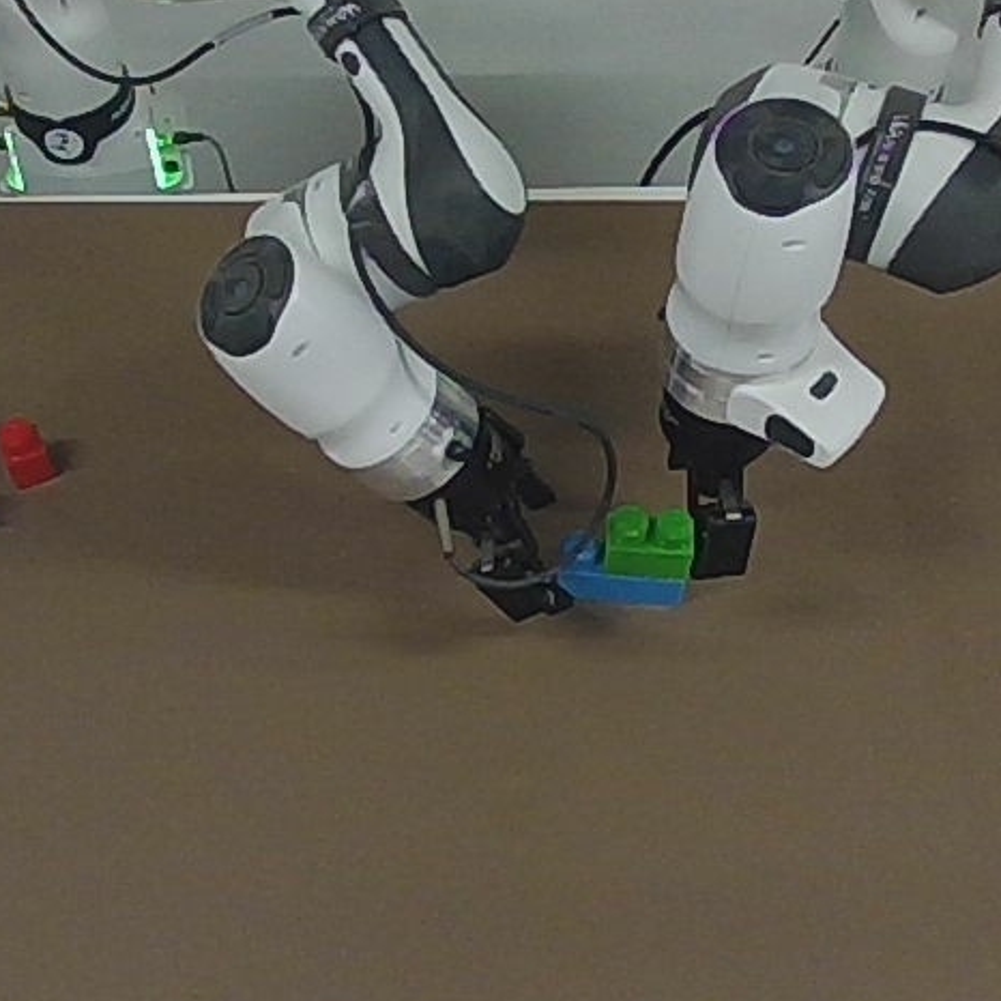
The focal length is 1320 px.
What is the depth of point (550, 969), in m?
0.841
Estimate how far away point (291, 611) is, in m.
0.987
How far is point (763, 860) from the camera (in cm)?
88.5
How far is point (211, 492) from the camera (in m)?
1.045
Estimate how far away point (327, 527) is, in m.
1.028
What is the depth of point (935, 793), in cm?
91.2
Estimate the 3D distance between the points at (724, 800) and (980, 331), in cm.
50.4
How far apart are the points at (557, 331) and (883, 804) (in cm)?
47.3
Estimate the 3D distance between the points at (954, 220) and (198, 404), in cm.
64.1
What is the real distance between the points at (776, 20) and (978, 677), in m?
1.181
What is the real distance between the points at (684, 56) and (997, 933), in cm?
137.4
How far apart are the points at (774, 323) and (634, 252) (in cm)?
52.5
